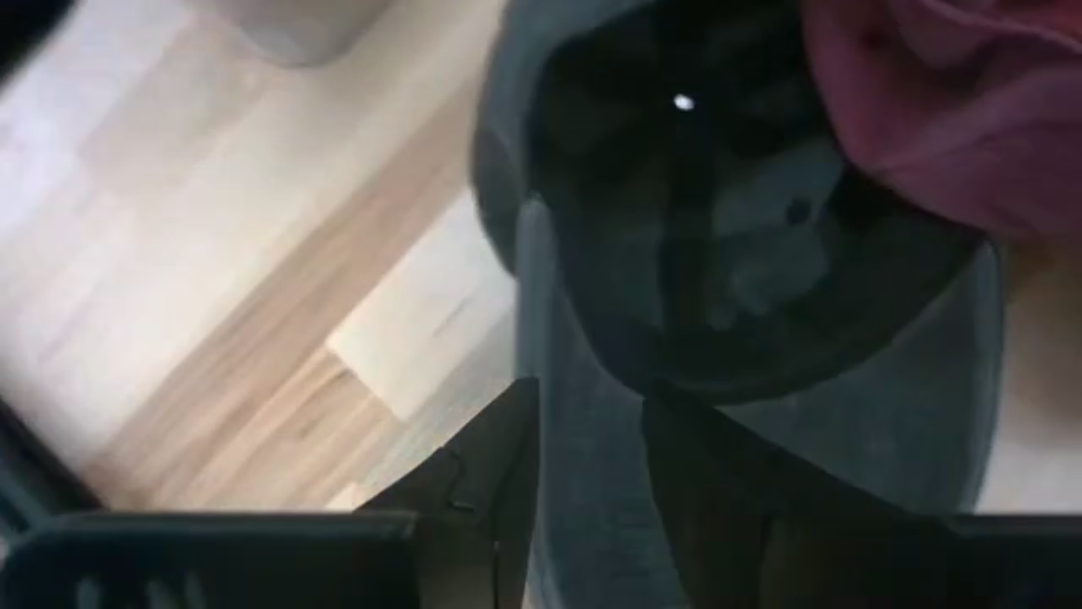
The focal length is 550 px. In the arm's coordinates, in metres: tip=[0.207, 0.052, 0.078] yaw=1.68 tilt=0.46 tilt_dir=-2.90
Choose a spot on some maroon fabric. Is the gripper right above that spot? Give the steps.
Maroon fabric: at (964, 102)
Spot straight below the gripper: (590, 387)
Error right in the picture ≈ 0.099 m
Error up in the picture ≈ 0.076 m
Picture right, in the arm's axes = (cos(yaw), sin(yaw)) = (cos(1.68), sin(1.68)) = (-0.109, 0.994)
Picture up, in the arm's axes = (-sin(yaw), cos(yaw)) = (-0.994, -0.109)
Move = error right × picture right + error up × picture up = 0.099 × (-0.109, 0.994) + 0.076 × (-0.994, -0.109) = (-0.086, 0.090) m
New position = tip + move = (0.207, 0.052) + (-0.086, 0.090) = (0.121, 0.142) m
Distance to move = √((-0.086)² + 0.090²) = 0.124 m
Lined up (within 0.02 m)? 0.124 ≥ 0.02, so no
